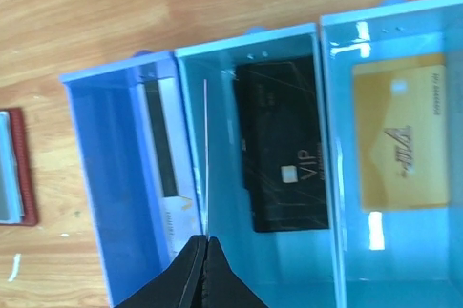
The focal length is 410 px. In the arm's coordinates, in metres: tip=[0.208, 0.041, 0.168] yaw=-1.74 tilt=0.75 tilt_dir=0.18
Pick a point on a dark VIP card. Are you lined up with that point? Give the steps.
Dark VIP card: at (273, 84)
Spot straight below the gripper: (275, 187)
Gap right in the image ~ -0.003 m
Gap up in the image ~ 0.069 m
Image right, in the arm's axes = (cos(yaw), sin(yaw)) = (cos(-1.74), sin(-1.74)) = (-0.168, -0.986)
Image up, in the arm's axes = (-sin(yaw), cos(yaw)) = (0.986, -0.168)
Move = gap right * image right + gap up * image up = -0.003 * (-0.168, -0.986) + 0.069 * (0.986, -0.168) = (0.069, -0.009) m
Target = tip + move = (0.208, 0.041) + (0.069, -0.009) = (0.277, 0.032) m
Length of the move = sqrt(0.069**2 + (-0.009)**2) = 0.070 m
Lined up (within 0.02 m)? 0.070 >= 0.02, so no
